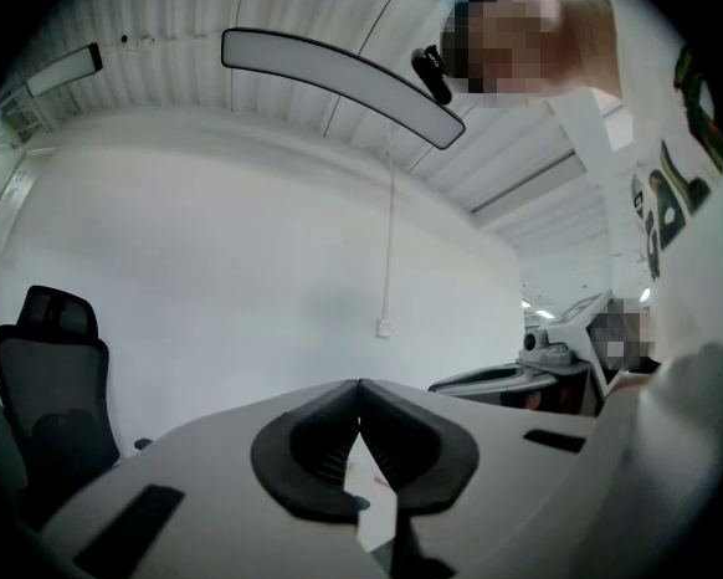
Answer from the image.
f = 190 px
(1) Tell which is farther away: the spot at (517,252) or the spot at (375,301).
Solution: spot at (517,252)
(2) Is it the spot at (381,360) or the spot at (468,174) that's closer to the camera?
Solution: spot at (381,360)
(3) depth from camera for the spot at (486,139)
[cm]
Solution: 98.8
(4) Along the viewing direction, how far away is the spot at (334,225)? [cm]
Solution: 102.8
(5) Say the depth of the spot at (313,235). [cm]
Solution: 96.0
(6) I'm wondering how far the spot at (468,174) is from the spot at (486,139). [cm]
Solution: 35.2
